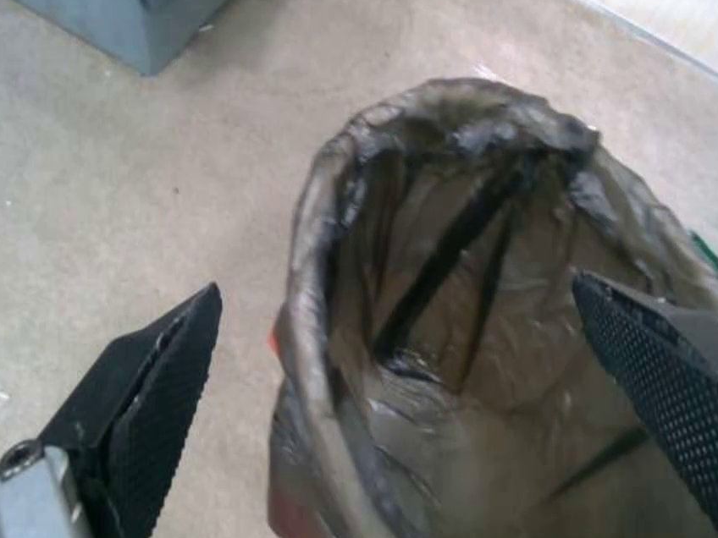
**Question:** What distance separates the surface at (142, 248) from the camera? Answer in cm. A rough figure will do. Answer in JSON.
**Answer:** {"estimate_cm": 44}

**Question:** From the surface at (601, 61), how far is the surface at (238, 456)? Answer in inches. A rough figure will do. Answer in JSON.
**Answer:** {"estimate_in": 38}

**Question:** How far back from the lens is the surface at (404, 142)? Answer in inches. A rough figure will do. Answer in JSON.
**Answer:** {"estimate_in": 10}

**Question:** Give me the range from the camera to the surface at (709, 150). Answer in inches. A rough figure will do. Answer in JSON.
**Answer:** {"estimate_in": 35}

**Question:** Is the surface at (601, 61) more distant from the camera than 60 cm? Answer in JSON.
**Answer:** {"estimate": true}

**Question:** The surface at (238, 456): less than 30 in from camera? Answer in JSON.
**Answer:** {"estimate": true}

